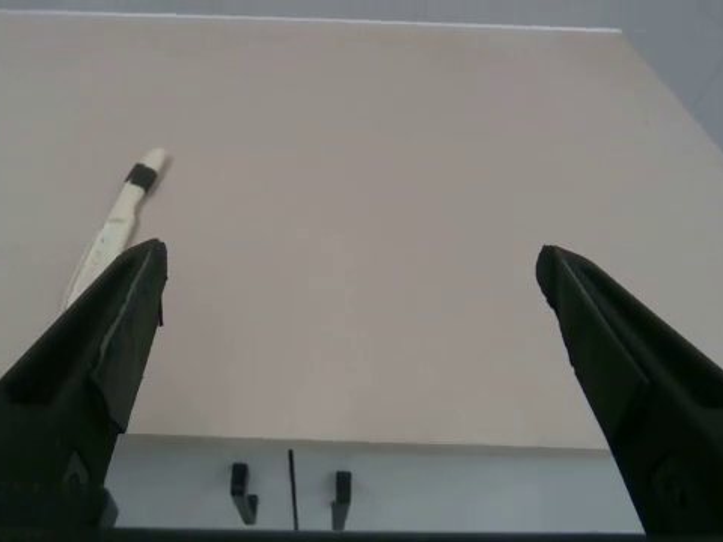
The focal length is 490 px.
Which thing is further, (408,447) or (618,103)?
(618,103)

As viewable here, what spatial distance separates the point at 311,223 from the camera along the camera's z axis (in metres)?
0.419

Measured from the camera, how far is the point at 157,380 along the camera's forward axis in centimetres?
31.7

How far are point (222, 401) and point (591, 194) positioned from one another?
1.221 ft

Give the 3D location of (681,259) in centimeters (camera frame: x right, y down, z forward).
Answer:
(26.3, -0.9, 43.2)

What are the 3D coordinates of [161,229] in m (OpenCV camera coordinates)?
(-0.167, -0.035, 0.399)

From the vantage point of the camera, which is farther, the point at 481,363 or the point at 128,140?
the point at 128,140

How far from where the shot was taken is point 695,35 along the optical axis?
739 mm

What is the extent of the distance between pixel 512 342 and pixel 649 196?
0.745 ft

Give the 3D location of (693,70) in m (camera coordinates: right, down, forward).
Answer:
(0.495, -0.302, 0.782)

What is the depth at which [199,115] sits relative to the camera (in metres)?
0.505

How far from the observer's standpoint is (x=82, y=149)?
1.490 ft

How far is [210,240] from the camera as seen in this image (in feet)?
1.302

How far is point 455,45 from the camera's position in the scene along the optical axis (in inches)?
25.19

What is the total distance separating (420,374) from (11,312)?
296 mm

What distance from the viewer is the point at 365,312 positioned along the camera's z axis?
1.205ft

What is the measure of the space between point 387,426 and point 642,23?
2.330ft

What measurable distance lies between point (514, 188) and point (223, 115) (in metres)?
0.301

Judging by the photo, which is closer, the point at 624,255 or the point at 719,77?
the point at 624,255

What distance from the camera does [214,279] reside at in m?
0.372

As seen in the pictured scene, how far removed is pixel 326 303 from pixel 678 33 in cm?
70.2

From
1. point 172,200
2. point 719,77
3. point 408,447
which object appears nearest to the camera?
point 408,447

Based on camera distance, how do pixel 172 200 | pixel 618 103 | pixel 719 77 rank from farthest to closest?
pixel 719 77, pixel 618 103, pixel 172 200
